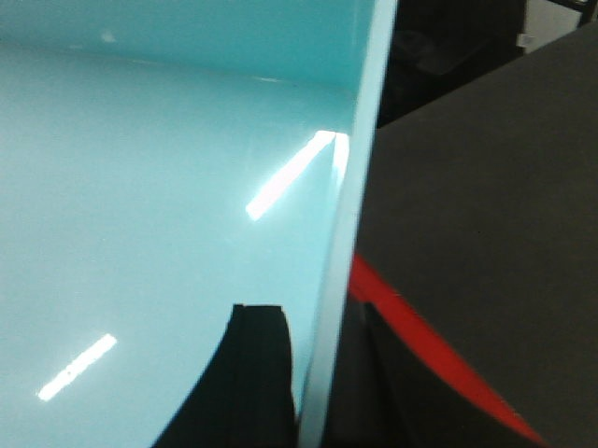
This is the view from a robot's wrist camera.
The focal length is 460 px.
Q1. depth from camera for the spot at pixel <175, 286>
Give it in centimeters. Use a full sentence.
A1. The spot at pixel <175, 286> is at a depth of 19.0 cm.

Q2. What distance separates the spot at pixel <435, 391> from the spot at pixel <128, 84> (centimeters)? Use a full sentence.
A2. Measured in 3D, the distance from the spot at pixel <435, 391> to the spot at pixel <128, 84> is 19.4 cm.

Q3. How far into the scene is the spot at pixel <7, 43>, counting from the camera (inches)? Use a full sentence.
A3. The depth of the spot at pixel <7, 43> is 8.7 in.

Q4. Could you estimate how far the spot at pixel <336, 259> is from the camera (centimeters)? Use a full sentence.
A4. The z-distance from the camera to the spot at pixel <336, 259> is 11.4 cm.

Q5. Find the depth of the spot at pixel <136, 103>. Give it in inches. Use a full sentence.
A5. The spot at pixel <136, 103> appears at a camera distance of 8.3 in.

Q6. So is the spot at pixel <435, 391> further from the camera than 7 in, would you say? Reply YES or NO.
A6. NO

